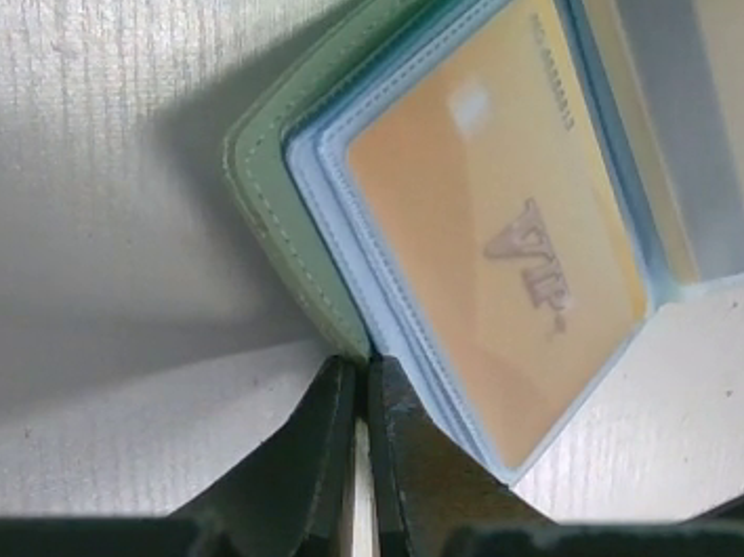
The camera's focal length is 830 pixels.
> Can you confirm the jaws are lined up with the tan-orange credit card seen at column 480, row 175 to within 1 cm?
No
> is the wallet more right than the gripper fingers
Yes
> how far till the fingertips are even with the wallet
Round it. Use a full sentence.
Ignoring sideways offset, the wallet is ahead of the fingertips along the gripper's pointing direction by 4 cm.
